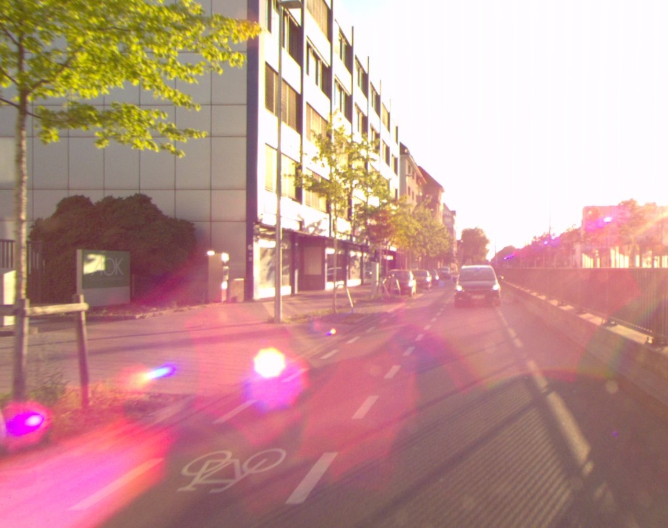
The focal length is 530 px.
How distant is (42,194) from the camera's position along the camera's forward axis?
2434 cm

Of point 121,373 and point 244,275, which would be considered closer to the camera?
point 121,373

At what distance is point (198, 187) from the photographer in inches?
891

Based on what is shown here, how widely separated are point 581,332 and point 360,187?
8.44m

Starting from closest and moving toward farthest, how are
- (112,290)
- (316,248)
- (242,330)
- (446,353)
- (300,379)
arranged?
(300,379)
(446,353)
(242,330)
(112,290)
(316,248)

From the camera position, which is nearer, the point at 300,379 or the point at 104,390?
the point at 104,390

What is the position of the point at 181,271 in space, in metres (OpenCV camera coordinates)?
(-4.92, 0.27, 20.20)

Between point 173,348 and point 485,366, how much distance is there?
20.2 feet

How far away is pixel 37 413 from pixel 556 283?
12.1m

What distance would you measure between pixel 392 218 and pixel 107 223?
11.5m

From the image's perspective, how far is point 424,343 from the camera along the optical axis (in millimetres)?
11494

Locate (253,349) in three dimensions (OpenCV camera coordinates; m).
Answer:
(-1.48, 1.72, 11.40)

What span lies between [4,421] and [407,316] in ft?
45.6

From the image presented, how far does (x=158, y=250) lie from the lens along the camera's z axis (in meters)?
19.5

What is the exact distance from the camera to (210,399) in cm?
757

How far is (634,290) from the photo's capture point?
270 inches

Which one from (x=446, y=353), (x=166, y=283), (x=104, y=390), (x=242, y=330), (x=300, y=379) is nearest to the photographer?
(x=104, y=390)

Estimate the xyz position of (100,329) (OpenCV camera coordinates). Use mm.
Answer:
(-5253, 1558, 14342)

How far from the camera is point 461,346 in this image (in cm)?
1062

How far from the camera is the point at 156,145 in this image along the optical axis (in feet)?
22.1

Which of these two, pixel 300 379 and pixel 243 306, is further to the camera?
pixel 243 306

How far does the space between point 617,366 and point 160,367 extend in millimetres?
7143

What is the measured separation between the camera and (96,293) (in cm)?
1751
